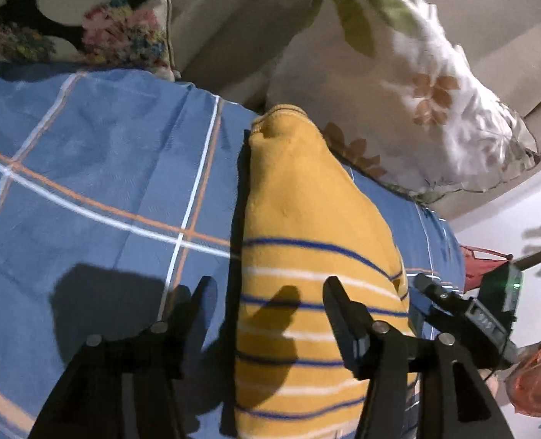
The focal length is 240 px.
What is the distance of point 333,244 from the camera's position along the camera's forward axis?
167 mm

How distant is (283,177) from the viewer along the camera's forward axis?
0.595 feet

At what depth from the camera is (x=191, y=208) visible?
0.584ft

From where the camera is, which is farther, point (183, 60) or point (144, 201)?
point (183, 60)

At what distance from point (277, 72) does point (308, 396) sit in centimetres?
31.0

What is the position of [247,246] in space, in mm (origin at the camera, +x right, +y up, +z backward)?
(-17, -20, -169)

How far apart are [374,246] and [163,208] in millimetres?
180

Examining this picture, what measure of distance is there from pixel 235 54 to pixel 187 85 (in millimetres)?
75

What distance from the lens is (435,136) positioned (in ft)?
0.78

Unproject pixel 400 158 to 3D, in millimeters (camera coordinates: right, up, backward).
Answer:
(195, 92, -307)

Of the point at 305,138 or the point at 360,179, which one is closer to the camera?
the point at 305,138

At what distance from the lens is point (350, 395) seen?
12.7cm

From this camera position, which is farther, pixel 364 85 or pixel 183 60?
pixel 183 60

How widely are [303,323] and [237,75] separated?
307mm

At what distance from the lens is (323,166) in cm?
20.4

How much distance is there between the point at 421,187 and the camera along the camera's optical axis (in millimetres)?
393

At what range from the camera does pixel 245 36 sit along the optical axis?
8.56 inches

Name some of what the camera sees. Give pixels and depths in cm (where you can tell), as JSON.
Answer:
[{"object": "blue checked bedsheet", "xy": [91, 160], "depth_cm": 14.9}, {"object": "red cloth", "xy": [476, 267]}, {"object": "white floral pillow", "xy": [417, 87], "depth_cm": 18.6}]
